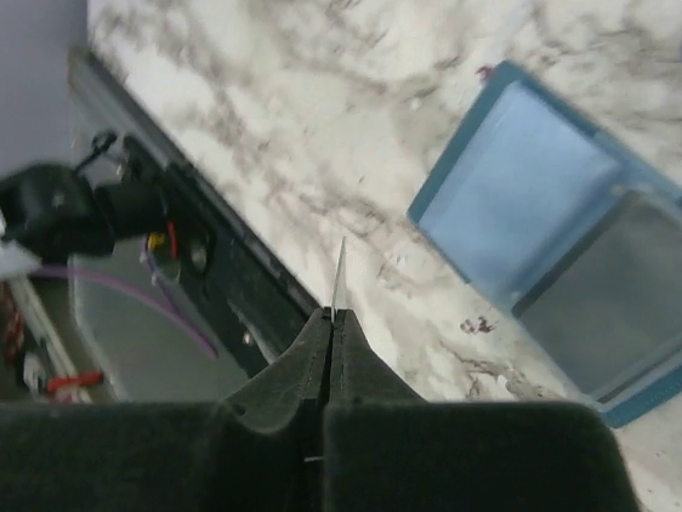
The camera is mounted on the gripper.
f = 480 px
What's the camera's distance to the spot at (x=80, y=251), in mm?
Maybe 455 mm.
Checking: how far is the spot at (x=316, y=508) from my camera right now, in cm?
Its depth is about 6.3 cm.
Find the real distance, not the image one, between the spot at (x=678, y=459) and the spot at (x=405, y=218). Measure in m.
They're about 0.184 m apart.
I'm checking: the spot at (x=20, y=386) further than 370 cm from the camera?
no
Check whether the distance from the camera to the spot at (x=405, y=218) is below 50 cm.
yes
